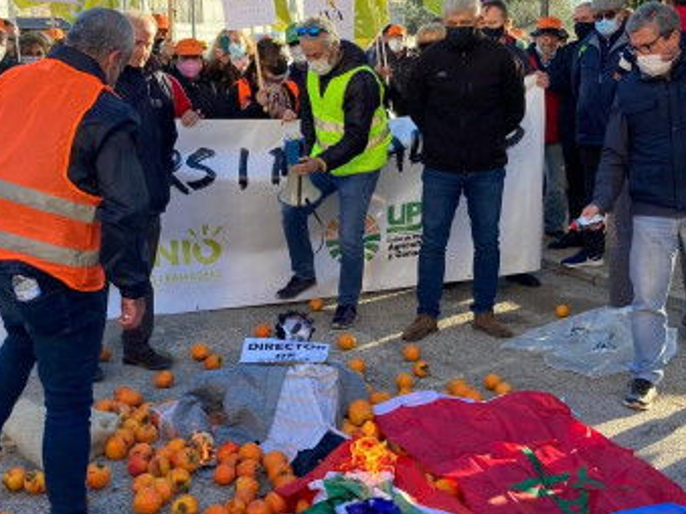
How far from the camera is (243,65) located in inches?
363

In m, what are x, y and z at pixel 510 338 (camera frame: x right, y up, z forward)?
(1.21, -0.59, 6.80)

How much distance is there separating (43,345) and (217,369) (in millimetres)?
2372

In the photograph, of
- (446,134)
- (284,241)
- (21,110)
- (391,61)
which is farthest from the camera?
(391,61)

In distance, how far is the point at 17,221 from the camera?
137 inches

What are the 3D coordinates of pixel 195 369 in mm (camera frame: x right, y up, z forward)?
(-996, -757, 6317)

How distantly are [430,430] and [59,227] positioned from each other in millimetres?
2134

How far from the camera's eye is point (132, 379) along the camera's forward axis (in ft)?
20.0

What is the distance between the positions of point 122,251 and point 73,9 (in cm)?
788

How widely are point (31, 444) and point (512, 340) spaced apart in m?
3.50

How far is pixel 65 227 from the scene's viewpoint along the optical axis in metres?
3.47

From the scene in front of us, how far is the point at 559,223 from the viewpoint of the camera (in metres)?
9.77

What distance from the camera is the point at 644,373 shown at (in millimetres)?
5597

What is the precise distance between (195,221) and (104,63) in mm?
4146

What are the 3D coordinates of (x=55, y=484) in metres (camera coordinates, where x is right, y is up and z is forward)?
(-1.12, -0.89, 3.64)

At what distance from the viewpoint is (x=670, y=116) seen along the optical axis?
5296 millimetres

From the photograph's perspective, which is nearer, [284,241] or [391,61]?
[284,241]

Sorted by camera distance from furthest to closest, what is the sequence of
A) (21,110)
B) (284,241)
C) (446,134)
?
(284,241) > (446,134) > (21,110)

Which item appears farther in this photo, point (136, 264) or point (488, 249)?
point (488, 249)

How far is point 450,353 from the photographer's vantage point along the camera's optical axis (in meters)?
6.53

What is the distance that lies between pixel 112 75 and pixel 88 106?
316 millimetres

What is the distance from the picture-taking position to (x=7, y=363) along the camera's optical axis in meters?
4.09

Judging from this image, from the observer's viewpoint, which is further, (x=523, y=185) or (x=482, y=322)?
(x=523, y=185)
